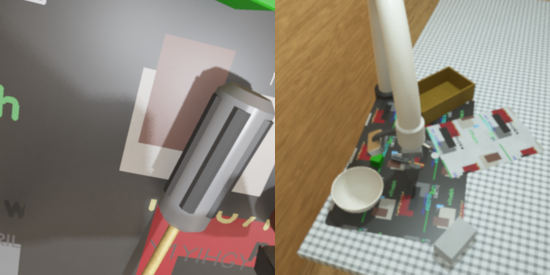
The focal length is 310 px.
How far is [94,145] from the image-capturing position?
0.382 ft

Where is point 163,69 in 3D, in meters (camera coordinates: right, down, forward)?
(0.009, -0.023, 0.106)

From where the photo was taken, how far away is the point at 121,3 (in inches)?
3.86

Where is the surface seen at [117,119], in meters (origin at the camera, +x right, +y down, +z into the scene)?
(-0.007, -0.006, 0.113)

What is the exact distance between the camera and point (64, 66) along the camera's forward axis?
105 millimetres

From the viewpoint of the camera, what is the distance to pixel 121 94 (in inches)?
4.30

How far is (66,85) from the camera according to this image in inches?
4.22

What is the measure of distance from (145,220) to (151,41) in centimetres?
7.1

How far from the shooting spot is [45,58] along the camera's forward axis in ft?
0.340

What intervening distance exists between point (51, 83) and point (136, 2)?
0.125ft

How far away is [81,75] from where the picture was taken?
0.106m

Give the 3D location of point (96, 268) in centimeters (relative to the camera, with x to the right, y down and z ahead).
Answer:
(-1.8, 5.8, 13.9)

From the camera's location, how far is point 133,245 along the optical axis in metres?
0.135

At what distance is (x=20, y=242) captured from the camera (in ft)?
0.434
